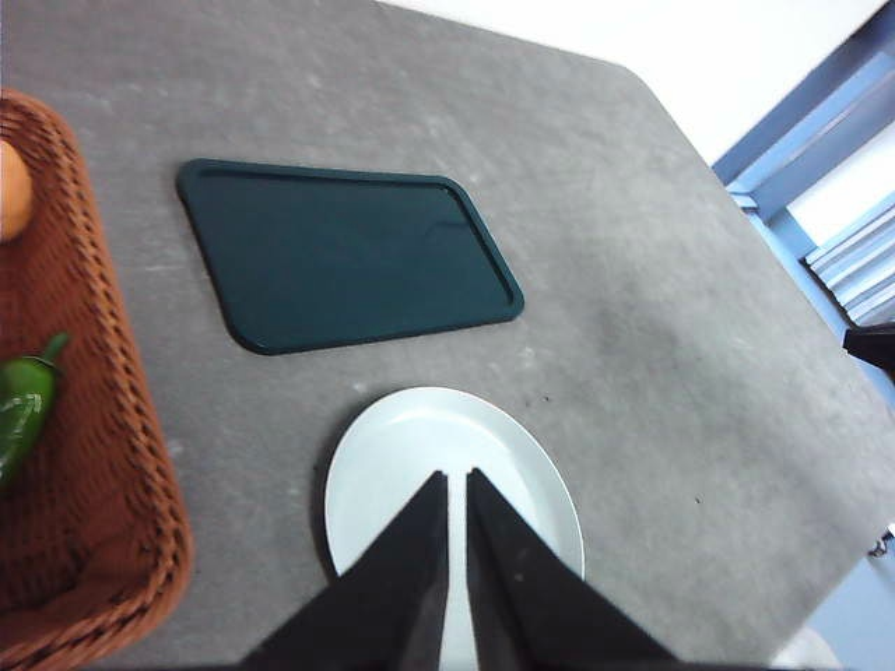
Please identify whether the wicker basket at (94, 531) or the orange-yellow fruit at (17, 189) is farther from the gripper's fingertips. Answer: orange-yellow fruit
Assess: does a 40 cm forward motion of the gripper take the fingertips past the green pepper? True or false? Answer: true
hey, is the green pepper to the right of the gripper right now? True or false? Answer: false
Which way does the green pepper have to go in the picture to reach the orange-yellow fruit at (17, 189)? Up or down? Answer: up
